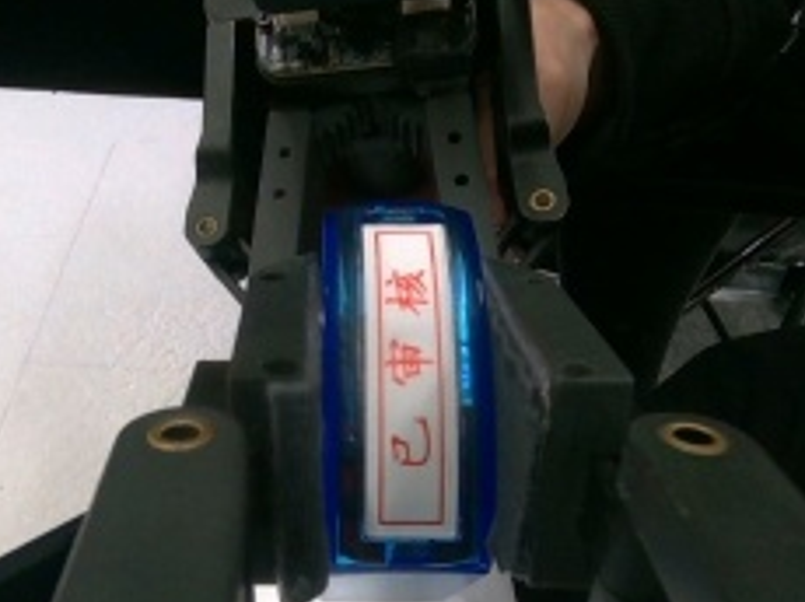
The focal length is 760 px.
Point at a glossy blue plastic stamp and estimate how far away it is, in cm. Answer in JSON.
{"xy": [407, 341], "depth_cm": 10.3}
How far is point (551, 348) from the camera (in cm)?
9.0
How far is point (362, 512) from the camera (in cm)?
10.0
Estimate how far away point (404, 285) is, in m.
0.106
